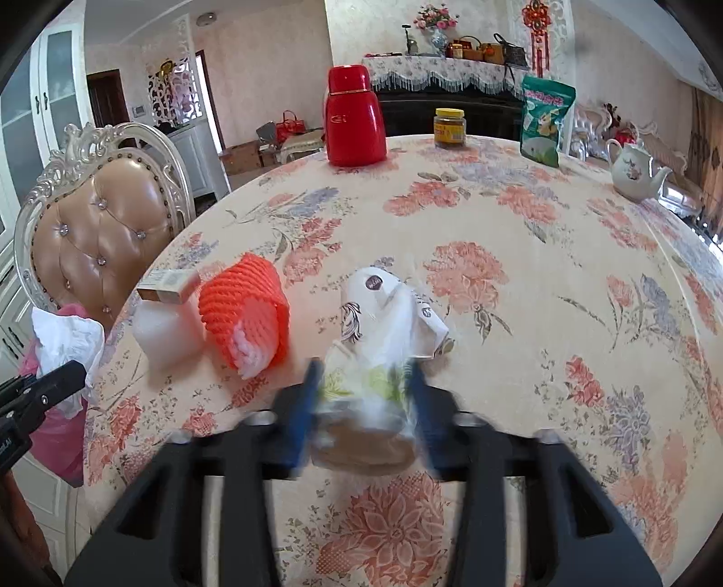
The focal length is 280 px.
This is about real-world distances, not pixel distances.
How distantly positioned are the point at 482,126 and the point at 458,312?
2387 mm

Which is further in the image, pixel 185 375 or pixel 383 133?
pixel 383 133

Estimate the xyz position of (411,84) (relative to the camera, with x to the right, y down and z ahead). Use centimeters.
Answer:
(39.6, -174.6, 175.2)

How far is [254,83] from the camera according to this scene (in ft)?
9.06

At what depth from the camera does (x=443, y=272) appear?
282 mm

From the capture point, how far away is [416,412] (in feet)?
0.27

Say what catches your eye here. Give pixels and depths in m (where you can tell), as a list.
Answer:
- floral table (542, 316): 0.224 m
- white printed wrapper (384, 297): 0.189 m
- orange foam net (246, 307)
- small cardboard box (169, 284): 0.202 m

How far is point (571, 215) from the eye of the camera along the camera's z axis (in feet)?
1.18

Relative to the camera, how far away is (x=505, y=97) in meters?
1.77

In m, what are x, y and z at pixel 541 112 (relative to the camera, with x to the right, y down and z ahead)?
(0.457, -0.478, 0.483)

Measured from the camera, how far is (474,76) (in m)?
1.67

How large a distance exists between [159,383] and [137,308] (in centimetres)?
7.6

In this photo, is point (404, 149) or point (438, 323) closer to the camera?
point (438, 323)

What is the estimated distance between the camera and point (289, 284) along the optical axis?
292mm

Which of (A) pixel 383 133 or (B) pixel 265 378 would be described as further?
(A) pixel 383 133

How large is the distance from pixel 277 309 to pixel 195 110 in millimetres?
3534

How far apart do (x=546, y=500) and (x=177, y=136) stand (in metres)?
3.55

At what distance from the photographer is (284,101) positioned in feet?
9.88
